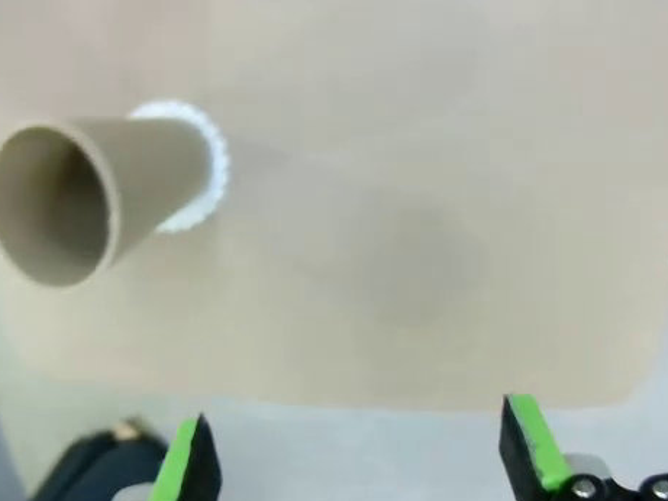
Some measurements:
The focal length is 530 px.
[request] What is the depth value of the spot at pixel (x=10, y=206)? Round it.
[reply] About 25cm.
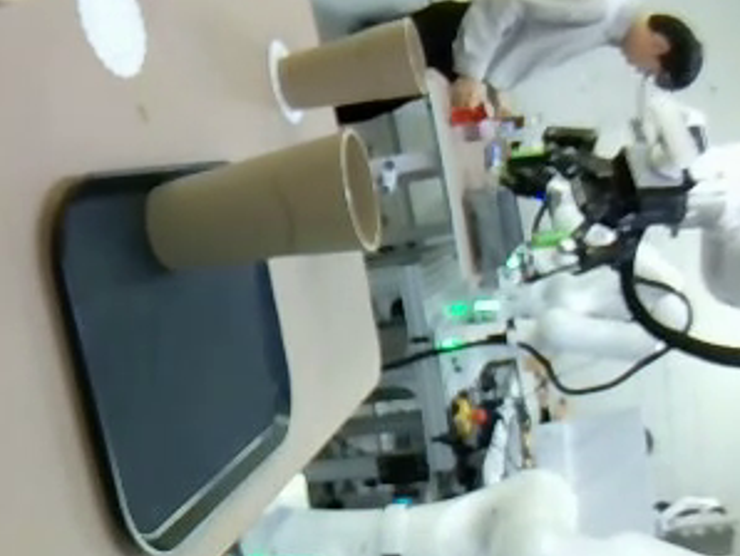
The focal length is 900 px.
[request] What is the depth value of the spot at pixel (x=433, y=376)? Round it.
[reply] About 245cm.
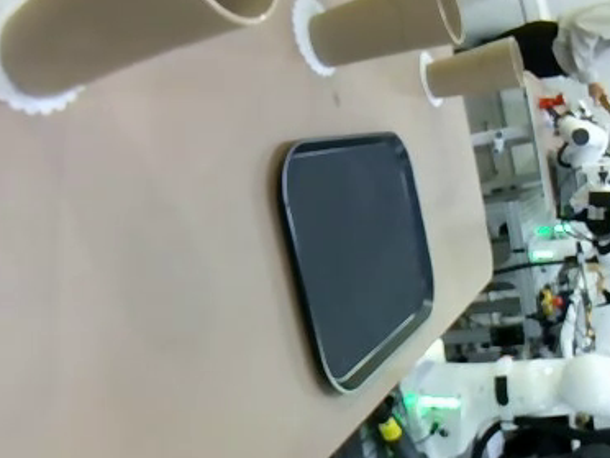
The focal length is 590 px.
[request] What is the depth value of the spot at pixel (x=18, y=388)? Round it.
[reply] About 30cm.
